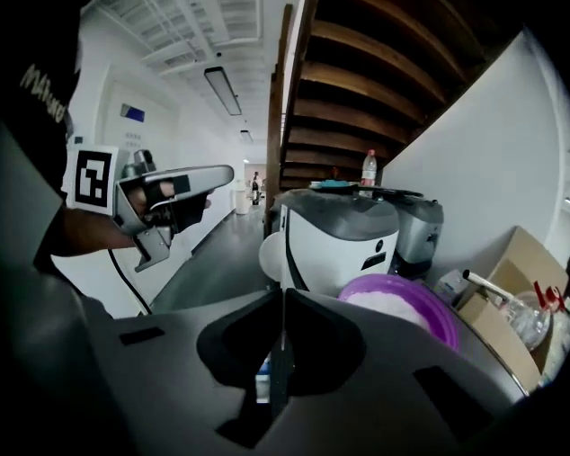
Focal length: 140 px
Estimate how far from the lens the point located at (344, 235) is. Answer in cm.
40.9 cm
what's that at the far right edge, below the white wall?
an open cardboard box with stuff in it
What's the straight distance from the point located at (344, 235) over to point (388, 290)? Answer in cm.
24.5 cm
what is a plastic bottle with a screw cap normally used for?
It's used to hold and carry liquids such as drinks.
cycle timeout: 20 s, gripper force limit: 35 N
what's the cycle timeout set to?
20 s
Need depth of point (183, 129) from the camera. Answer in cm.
141.4 cm
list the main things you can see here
handheld gripper, white and black machine, purple basin, plastic bottle, cardboard box, wooden stairs
